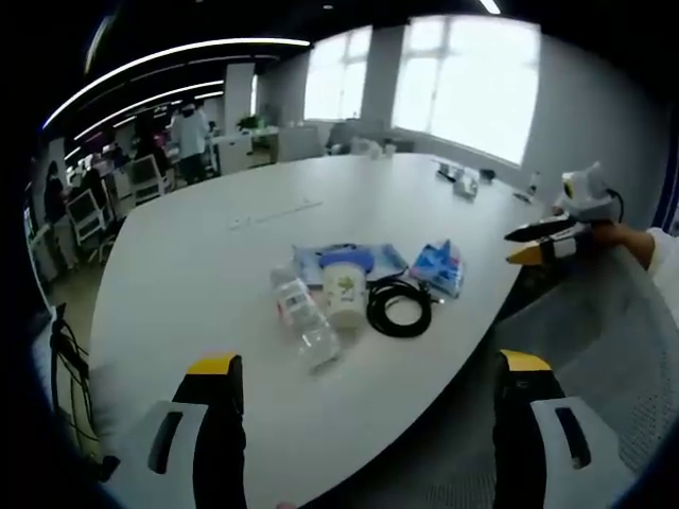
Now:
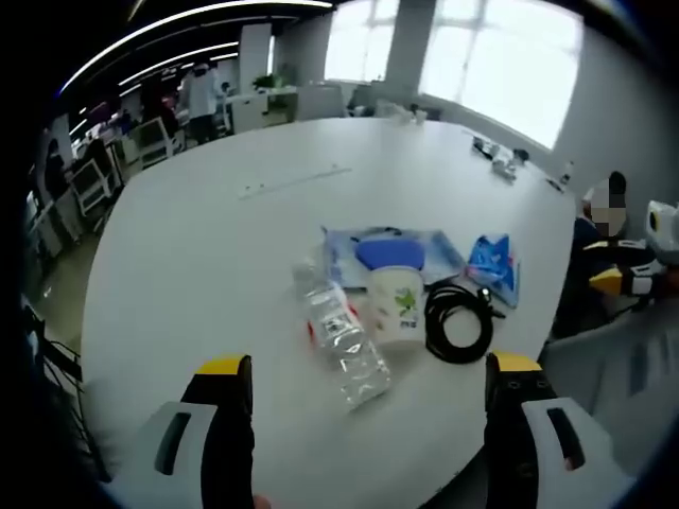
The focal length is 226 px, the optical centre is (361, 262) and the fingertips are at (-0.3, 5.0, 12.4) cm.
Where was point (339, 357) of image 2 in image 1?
[301, 334]
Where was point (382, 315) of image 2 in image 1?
[330, 296]
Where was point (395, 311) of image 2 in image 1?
[338, 291]
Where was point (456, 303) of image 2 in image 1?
[398, 294]
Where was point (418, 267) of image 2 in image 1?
[366, 269]
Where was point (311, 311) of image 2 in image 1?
[279, 295]
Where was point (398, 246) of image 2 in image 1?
[352, 256]
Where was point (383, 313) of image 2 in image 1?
[331, 294]
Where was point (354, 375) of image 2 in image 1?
[313, 345]
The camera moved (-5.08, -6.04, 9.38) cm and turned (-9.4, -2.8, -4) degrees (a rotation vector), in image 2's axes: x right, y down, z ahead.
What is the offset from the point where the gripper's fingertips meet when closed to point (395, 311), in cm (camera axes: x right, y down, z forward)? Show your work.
Same point in image 1: (338, 291)
Lens distortion: small
With the camera's turn undone = (338, 291) rotated by (9.4, 2.8, 4) degrees = (349, 252)
Parallax in y = 252 - 311 = -59 px
Pixels from centre = 252 - 262 = -10 px
Depth = (focal length × move down - pixels from centre × move ahead) / parallax = (226 × (-6.04) - (-10) × 9.38) / (-59) = (-1365.04 - (-93.8)) / (-59) = -1271.24 / (-59) = 21.5 cm
Right of the camera = (x - centre x) × depth / focal length = (395 - 361) × 21.5 / 226 = 3.2 cm
Down from the camera = (y - centre y) × depth / focal length = (311 - 262) × 21.5 / 226 = 4.7 cm
From the fingertips = (right, down, depth) - fingertips = (3.2, 4.7, 21.5) - (-0.3, 5.0, 12.4) = (3.5, -0.3, 9.1) cm
Between the fingers? no
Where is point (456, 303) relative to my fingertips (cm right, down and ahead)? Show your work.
Same point in image 1: (398, 294)
Lens distortion: too large to triangulate
Depth ≈ 29.2 cm
Right of the camera ≈ 13.4 cm
Down from the camera ≈ 5.8 cm
From the fingertips = (right, down, depth) - fingertips = (13.4, 5.8, 29.2) - (-0.3, 5.0, 12.4) = (13.7, 0.8, 16.8) cm
Between the fingers? no
